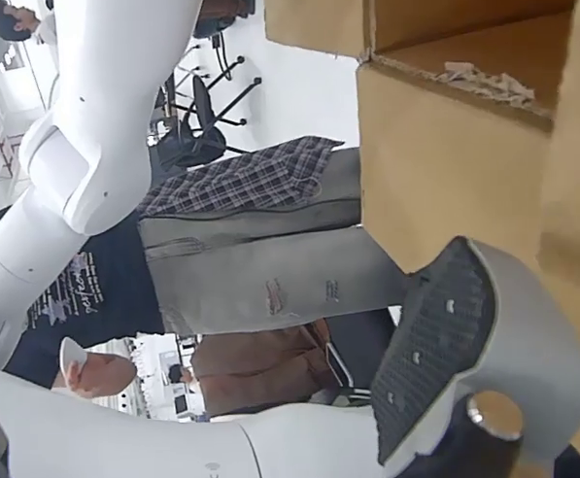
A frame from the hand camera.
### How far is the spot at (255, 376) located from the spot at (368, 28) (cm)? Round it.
They're about 131 cm apart.

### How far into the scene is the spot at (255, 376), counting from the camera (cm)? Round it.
Roughly 146 cm.

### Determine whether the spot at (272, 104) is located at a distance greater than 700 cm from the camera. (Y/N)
N

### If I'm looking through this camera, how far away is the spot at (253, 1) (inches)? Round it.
105 in from the camera.

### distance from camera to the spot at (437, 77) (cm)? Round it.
It's roughly 23 cm from the lens.

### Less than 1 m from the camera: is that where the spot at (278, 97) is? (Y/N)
N

